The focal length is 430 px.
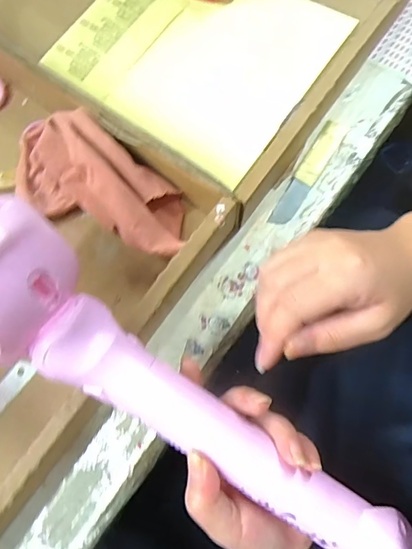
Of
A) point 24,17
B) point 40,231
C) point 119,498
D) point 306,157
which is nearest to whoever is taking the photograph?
point 40,231

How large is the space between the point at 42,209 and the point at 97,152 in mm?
78

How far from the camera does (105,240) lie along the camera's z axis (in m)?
0.359

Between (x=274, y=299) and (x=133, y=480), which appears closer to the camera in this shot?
(x=274, y=299)

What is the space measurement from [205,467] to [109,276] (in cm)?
16.5

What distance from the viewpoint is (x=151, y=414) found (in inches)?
10.02

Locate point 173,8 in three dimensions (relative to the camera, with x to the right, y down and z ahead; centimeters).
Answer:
(-3.2, -25.6, 41.3)

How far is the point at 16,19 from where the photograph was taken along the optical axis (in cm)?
41.9

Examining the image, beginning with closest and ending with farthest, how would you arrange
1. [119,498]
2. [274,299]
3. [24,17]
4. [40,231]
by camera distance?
[40,231], [274,299], [119,498], [24,17]

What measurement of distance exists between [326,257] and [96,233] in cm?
20.1

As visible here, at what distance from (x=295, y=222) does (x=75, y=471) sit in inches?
10.36

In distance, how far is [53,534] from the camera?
12.25 inches

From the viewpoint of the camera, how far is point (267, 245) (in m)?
0.363

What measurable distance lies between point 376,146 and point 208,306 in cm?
21.3

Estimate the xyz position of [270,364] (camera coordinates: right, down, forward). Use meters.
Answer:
(0.038, 0.053, 0.254)

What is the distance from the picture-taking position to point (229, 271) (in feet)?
1.173

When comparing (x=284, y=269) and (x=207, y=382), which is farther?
(x=207, y=382)

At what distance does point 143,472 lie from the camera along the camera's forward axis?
0.324 metres

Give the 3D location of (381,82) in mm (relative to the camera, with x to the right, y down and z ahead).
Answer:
(162, -177, 397)

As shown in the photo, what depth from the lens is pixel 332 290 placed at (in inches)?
9.33

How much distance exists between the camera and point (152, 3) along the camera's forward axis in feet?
1.331

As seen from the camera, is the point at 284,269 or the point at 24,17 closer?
the point at 284,269

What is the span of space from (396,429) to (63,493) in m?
0.247
